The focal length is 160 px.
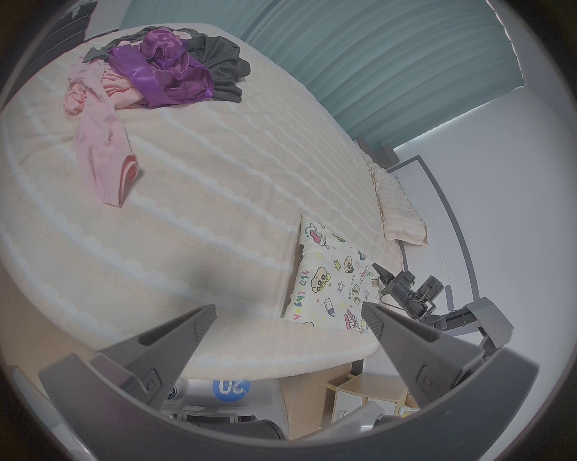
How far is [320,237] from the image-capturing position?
297 mm

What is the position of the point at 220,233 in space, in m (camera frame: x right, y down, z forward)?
(-0.095, 0.003, 0.208)

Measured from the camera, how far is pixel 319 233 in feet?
1.00

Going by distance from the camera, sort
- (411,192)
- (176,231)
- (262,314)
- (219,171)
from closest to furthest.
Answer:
(176,231) → (262,314) → (219,171) → (411,192)

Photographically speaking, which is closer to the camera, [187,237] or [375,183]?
[187,237]

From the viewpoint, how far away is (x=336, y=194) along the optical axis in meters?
0.50

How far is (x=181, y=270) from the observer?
0.16 metres

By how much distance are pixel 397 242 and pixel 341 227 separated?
2.691ft

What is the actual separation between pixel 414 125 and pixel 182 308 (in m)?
2.10

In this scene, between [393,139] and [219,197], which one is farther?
[393,139]

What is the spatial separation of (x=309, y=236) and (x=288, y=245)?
4.2cm

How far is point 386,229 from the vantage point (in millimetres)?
789

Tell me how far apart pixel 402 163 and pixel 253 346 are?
178.4 centimetres

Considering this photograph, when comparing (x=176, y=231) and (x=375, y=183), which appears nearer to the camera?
(x=176, y=231)

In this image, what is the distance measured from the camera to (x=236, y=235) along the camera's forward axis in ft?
0.74

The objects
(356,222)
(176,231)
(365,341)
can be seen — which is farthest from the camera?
(356,222)

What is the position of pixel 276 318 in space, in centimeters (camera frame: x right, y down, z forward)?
(-1.8, 13.4, 22.0)

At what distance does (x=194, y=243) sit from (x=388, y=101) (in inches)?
71.26

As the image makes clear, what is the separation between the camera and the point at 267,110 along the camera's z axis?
40.5 cm

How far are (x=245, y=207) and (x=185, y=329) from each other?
208 mm

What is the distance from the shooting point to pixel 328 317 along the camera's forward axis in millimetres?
255

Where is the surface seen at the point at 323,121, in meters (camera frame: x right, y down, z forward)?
(0.204, -0.626, 0.766)

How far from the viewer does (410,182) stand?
3.662ft
